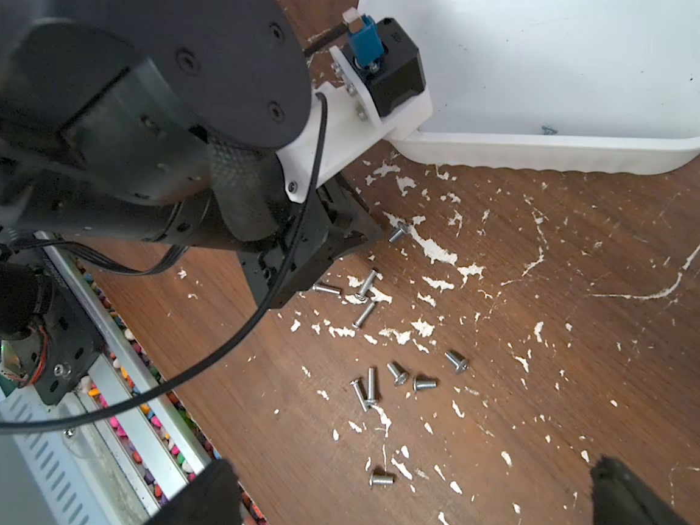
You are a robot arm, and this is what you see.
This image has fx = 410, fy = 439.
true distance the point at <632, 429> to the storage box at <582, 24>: 26.3 cm
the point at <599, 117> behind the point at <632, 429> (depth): 3.7 cm
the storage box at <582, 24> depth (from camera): 27.7 cm
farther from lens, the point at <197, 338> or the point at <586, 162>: The point at <197, 338>
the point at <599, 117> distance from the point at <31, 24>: 29.6 cm
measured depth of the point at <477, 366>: 27.0 cm
